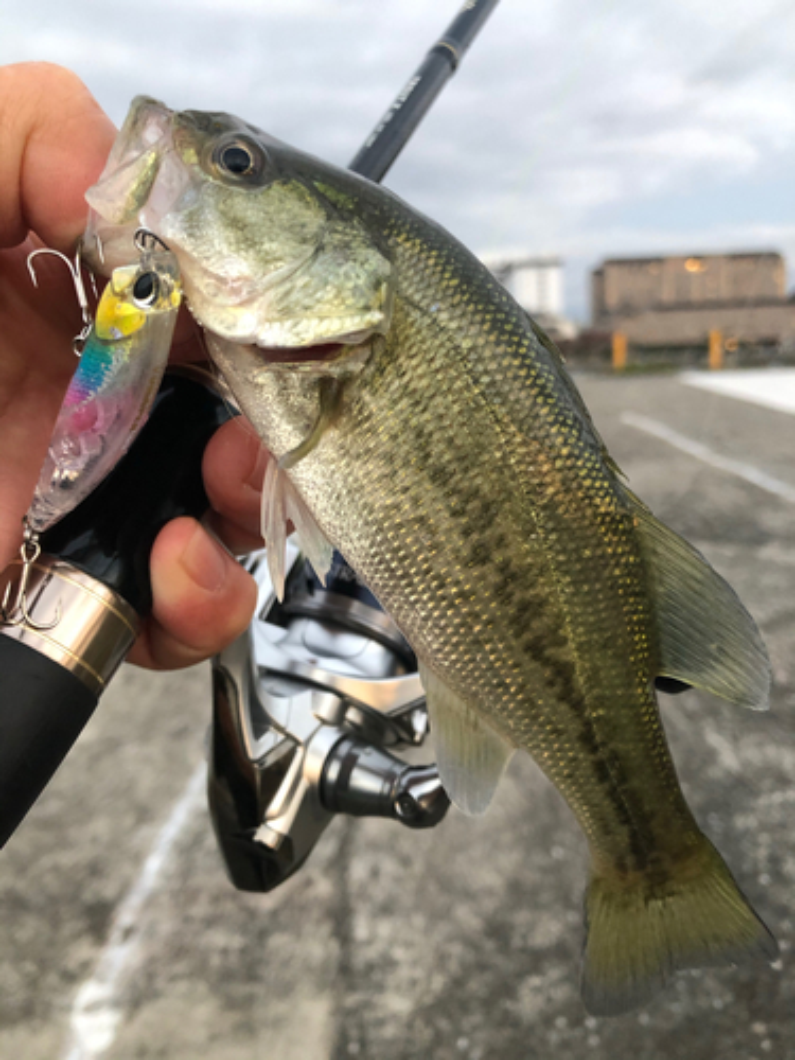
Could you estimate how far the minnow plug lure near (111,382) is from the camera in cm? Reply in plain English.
16.3 centimeters from the camera.

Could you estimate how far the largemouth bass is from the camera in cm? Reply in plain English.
17.7 centimeters from the camera.

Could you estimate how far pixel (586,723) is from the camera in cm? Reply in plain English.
19.0 centimeters from the camera.

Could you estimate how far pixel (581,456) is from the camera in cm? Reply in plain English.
18.2 centimeters from the camera.

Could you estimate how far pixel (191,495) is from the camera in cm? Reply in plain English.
20.6 centimeters from the camera.

